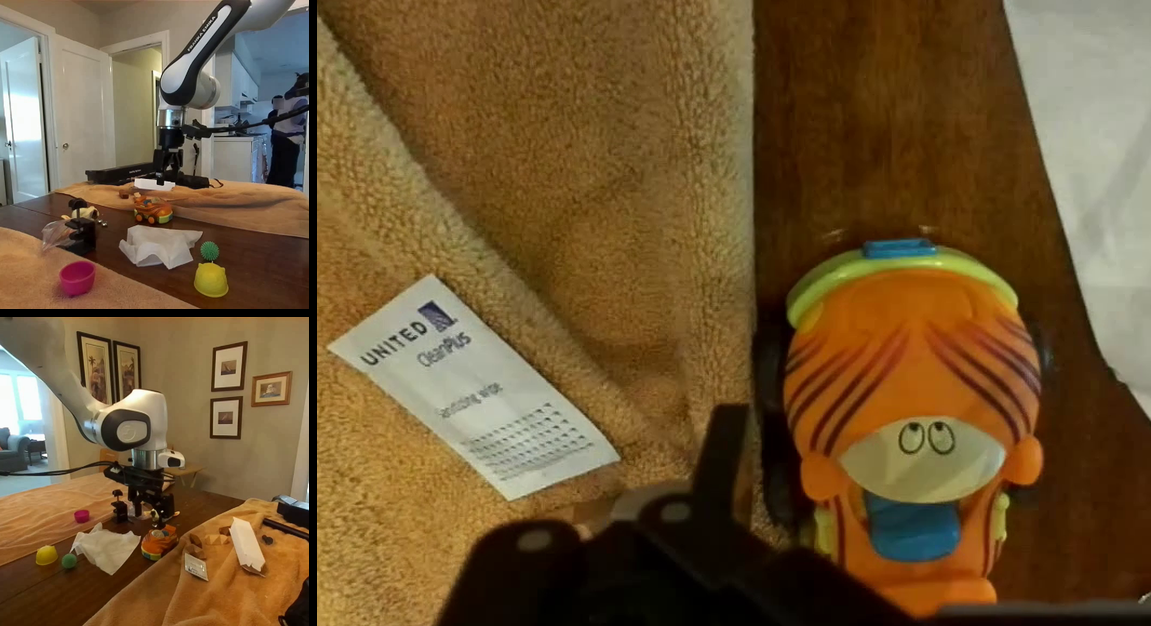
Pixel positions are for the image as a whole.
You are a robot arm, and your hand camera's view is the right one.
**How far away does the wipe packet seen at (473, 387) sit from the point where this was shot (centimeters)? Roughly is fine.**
26 centimeters.

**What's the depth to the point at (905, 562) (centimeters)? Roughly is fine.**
23 centimeters.

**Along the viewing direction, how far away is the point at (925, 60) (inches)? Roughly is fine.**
9 inches.

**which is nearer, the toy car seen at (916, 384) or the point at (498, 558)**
The point at (498, 558).

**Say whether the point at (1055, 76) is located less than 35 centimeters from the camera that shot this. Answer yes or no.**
Yes.

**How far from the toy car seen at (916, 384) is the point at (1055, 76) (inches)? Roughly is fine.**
4 inches.

